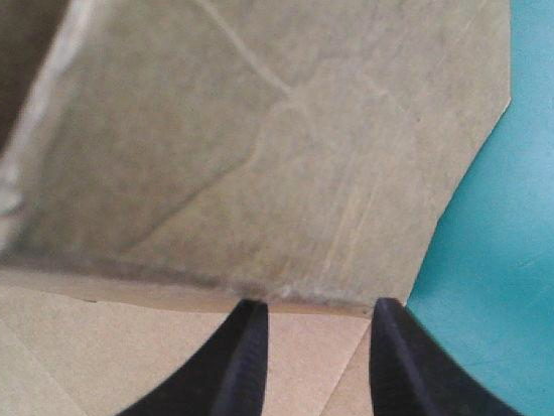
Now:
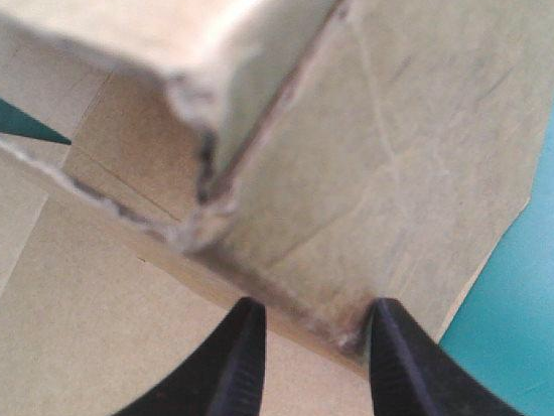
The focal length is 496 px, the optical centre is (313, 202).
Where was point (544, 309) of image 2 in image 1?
[538, 184]
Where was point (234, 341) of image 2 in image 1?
on the gripper
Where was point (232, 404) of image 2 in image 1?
on the gripper
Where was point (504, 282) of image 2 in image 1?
[496, 161]
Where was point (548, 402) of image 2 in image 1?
[546, 276]
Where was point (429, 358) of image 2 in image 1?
on the gripper
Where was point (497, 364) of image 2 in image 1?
[491, 245]
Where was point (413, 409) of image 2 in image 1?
on the gripper
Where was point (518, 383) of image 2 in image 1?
[514, 261]
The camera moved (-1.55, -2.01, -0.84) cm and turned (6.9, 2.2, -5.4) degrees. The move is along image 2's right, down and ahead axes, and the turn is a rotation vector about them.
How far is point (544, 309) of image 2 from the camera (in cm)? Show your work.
Same point in image 1: (538, 184)
Lens distortion: small
With the camera's turn undone = (538, 184) rotated by (-6.9, -2.2, 5.4) degrees = (514, 264)
Shift in y = 264 - 309 = -45 px
Pixels from centre = 264 - 202 = 62 px
Depth = (focal length * move down - pixels from centre * move ahead) / shift = (496 * (-2.01) - 62 * (-0.84)) / (-45) = (-996.96 - (-52.08)) / (-45) = -944.88 / (-45) = 21.0 cm
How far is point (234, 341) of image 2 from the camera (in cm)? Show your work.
Same point in image 1: it moves with the camera, so can't triangulate
Estimated depth ~ 9.4 cm
